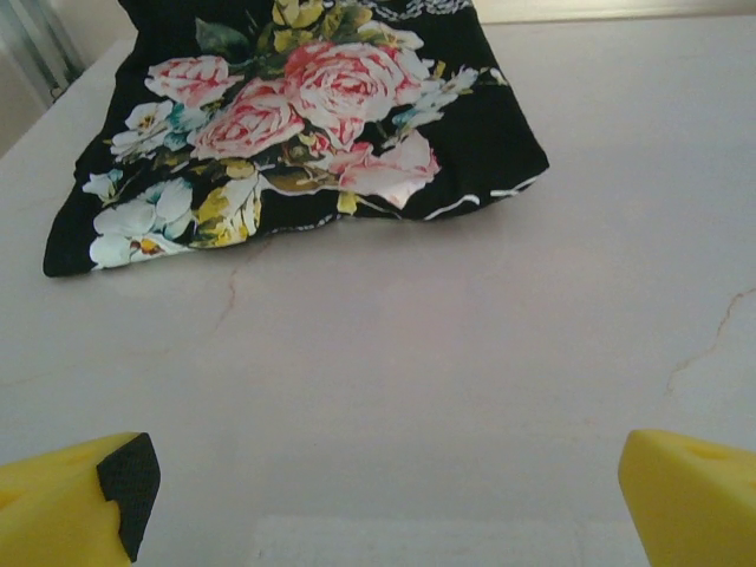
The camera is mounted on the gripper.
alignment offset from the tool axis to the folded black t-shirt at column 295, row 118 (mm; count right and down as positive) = -46, -45
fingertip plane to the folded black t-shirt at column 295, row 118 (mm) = 182
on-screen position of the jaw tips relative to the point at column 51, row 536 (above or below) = above
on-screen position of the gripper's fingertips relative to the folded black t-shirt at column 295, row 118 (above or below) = below
